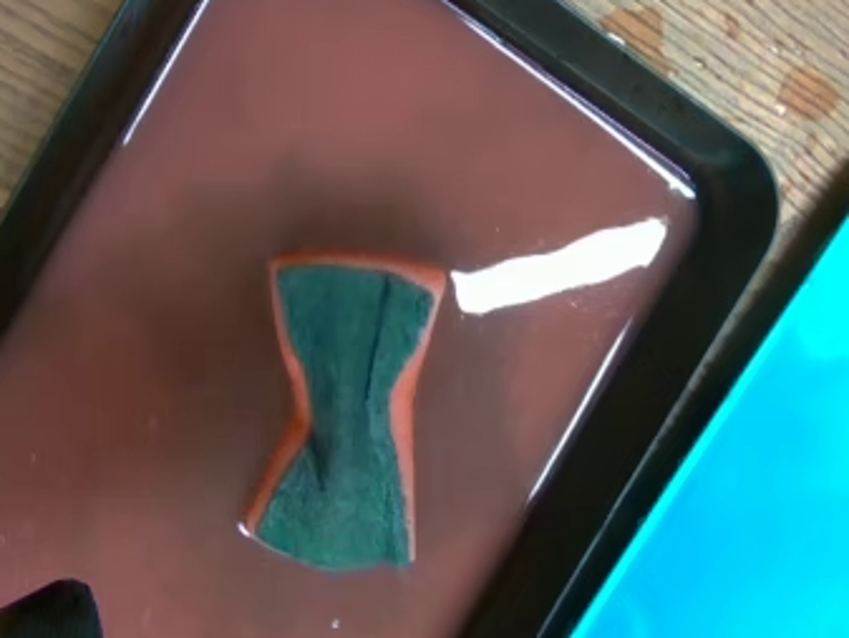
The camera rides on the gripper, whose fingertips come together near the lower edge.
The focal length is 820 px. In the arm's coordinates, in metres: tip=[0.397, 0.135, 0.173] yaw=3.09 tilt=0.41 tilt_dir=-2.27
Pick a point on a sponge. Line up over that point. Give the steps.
Sponge: at (353, 301)
Where the gripper would land: (366, 385)
Offset right in the picture ~ -0.003 m
Offset up in the picture ~ 0.025 m
Picture right, in the arm's axes = (cos(yaw), sin(yaw)) = (cos(3.09), sin(3.09)) = (-0.999, 0.052)
Picture up, in the arm's axes = (-sin(yaw), cos(yaw)) = (-0.052, -0.999)
Move = offset right * picture right + offset up * picture up = -0.003 * (-0.999, 0.052) + 0.025 * (-0.052, -0.999) = (0.002, -0.025) m
Goal = tip + move = (0.397, 0.135) + (0.002, -0.025) = (0.399, 0.110) m
Distance to move = sqrt(0.002**2 + (-0.025)**2) = 0.025 m
Lined up before moving (within 0.02 m)? 0.025 >= 0.02, so no
